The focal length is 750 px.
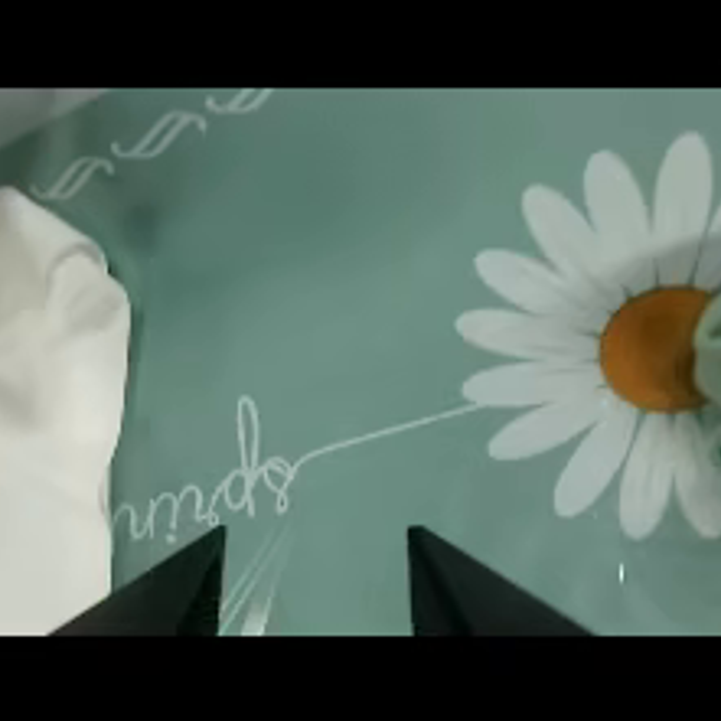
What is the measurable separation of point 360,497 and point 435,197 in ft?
0.352

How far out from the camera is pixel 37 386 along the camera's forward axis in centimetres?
28.1

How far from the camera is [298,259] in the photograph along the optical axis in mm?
246

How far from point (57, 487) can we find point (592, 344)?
0.679 feet

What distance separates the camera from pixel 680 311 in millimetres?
231

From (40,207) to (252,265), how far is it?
0.259 ft

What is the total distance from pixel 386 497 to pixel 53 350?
135 mm

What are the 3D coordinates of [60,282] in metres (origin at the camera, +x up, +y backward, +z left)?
(0.028, -0.265, 0.108)

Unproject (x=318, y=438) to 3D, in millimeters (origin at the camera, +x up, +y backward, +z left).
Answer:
(-28, -264, 15)

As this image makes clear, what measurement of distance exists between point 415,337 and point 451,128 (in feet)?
0.212

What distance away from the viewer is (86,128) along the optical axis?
24.7 centimetres

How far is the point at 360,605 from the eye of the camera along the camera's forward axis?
28.0 centimetres

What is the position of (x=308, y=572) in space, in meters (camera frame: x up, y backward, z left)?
(-0.081, -0.280, 0.020)

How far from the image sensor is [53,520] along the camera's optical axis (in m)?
0.287

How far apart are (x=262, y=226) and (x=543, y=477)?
125 mm

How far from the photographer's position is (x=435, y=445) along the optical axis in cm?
25.6

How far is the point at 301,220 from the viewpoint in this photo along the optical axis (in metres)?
0.242

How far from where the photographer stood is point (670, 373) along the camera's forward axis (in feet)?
0.774
